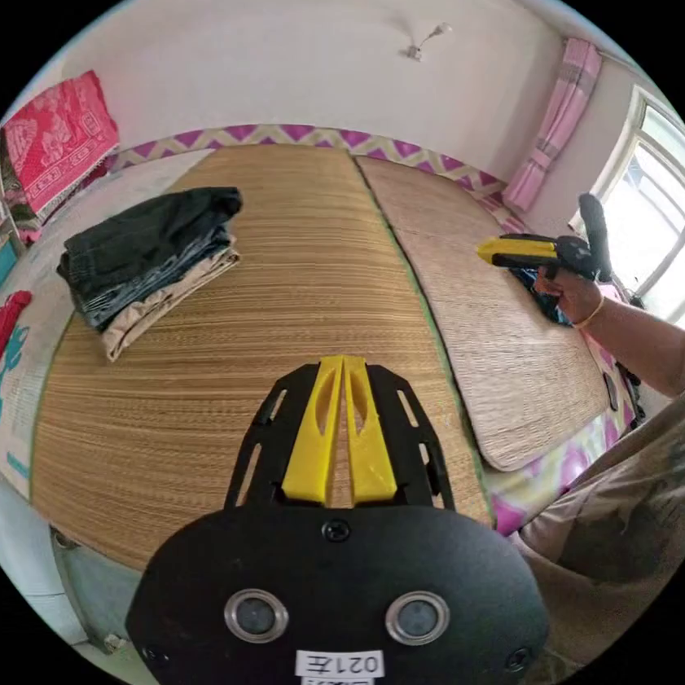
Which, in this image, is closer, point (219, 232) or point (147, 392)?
point (147, 392)

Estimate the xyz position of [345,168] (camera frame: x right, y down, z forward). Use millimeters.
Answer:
(16, -954, 1052)

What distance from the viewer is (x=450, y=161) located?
1.40 meters

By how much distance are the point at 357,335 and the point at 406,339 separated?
0.10 m

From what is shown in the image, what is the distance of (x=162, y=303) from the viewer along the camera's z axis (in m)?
0.39

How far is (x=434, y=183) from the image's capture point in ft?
4.22

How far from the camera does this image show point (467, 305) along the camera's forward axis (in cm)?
59.1

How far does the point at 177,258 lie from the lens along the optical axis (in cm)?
38.4

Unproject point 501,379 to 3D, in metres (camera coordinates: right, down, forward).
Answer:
(0.384, 0.084, 0.471)

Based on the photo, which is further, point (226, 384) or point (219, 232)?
point (219, 232)

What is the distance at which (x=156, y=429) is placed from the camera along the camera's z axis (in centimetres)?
28.4

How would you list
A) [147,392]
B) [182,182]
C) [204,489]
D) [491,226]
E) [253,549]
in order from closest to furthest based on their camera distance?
1. [253,549]
2. [204,489]
3. [147,392]
4. [182,182]
5. [491,226]

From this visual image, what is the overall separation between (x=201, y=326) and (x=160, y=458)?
0.25m

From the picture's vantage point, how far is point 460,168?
1.44m

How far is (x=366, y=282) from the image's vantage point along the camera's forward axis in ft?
1.75

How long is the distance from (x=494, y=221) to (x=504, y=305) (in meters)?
0.97

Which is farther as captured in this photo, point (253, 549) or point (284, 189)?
point (284, 189)

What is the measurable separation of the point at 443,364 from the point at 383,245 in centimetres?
39.5

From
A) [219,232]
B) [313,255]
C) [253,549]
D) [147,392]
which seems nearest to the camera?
[253,549]

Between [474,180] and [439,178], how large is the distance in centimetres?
44.0

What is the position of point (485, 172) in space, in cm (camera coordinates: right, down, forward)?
(123.5, -151.2, 145.4)

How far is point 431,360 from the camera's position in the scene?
0.45 meters

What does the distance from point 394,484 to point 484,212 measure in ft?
5.66
